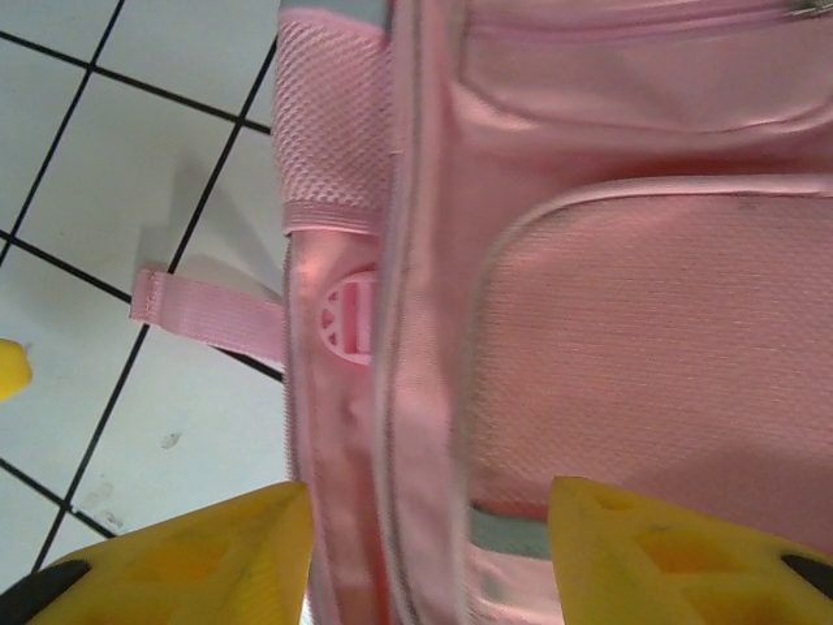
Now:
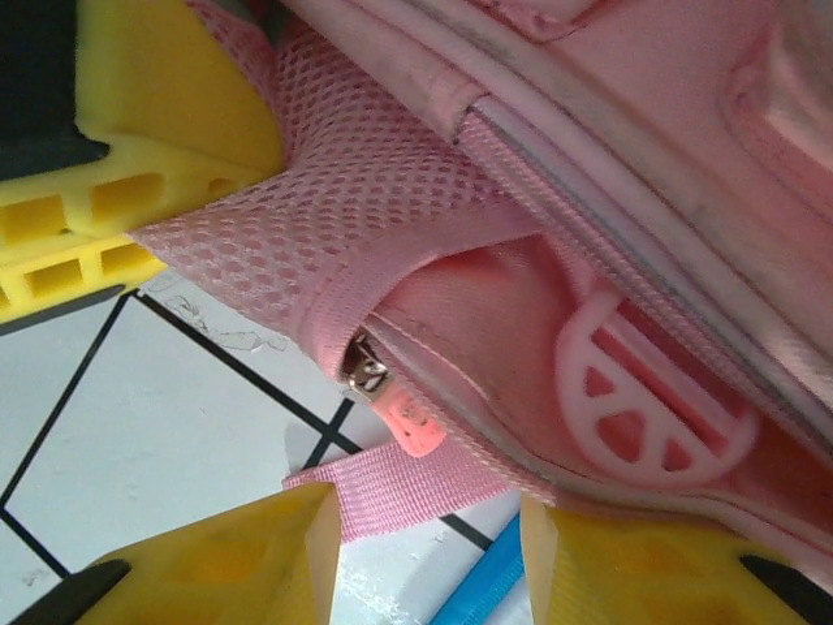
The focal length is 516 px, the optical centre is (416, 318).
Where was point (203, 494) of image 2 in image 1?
out of view
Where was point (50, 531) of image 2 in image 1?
out of view
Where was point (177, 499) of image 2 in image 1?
out of view
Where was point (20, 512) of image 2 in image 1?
out of view
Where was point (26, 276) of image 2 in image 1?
out of view
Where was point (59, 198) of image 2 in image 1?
out of view
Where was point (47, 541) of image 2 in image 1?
out of view
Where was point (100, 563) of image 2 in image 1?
on the gripper
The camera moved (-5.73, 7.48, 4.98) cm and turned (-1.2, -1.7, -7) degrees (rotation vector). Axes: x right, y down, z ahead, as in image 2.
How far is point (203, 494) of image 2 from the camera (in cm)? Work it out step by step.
Match in image 1: out of view, so can't triangulate
Estimated depth ≈ 17.8 cm
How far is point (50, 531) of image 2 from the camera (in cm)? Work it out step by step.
Match in image 1: out of view, so can't triangulate
Estimated depth ≈ 19.1 cm
